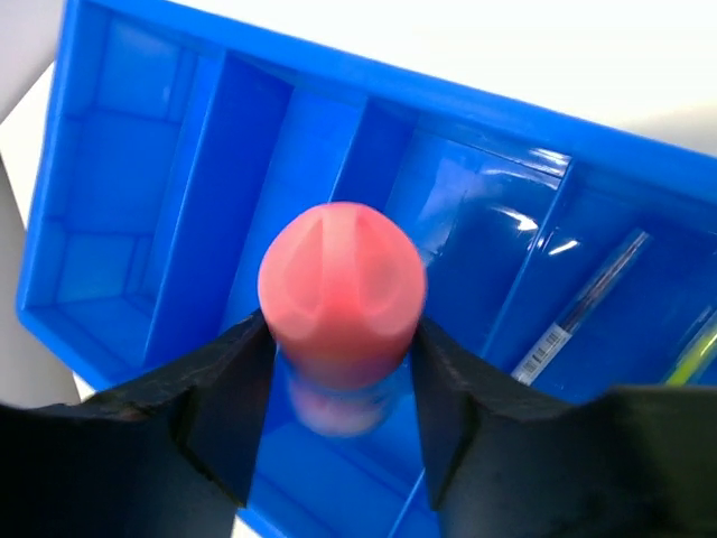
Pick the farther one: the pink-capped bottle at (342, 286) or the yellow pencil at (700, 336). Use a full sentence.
From the camera's viewpoint, the farther of the pink-capped bottle at (342, 286) and the yellow pencil at (700, 336) is the yellow pencil.
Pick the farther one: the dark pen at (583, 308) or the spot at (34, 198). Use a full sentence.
From the camera's viewpoint, the farther of the dark pen at (583, 308) and the spot at (34, 198) is the spot at (34, 198).
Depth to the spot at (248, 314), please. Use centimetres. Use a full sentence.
The z-distance from the camera to the spot at (248, 314) is 28.1 centimetres.
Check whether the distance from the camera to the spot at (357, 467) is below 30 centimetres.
Yes.
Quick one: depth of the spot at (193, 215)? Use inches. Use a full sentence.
Looking through the camera, the spot at (193, 215) is about 9.1 inches away.
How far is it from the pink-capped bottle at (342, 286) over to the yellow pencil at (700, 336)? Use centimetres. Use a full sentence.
The Euclidean distance from the pink-capped bottle at (342, 286) to the yellow pencil at (700, 336) measures 16.3 centimetres.
